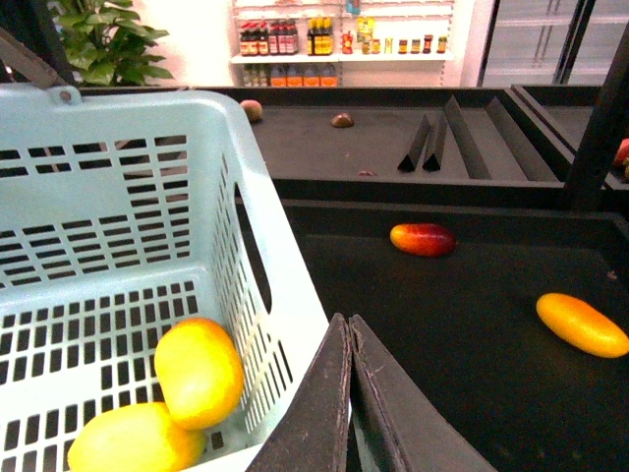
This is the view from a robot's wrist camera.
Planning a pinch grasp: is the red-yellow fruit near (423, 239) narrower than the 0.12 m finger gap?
Yes
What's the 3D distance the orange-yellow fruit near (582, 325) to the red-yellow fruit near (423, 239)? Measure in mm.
~289 mm
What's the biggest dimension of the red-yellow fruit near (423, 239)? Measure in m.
~0.122 m
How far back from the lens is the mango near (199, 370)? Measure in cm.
~29.4 cm
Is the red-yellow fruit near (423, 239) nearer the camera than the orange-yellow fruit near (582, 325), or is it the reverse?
The orange-yellow fruit
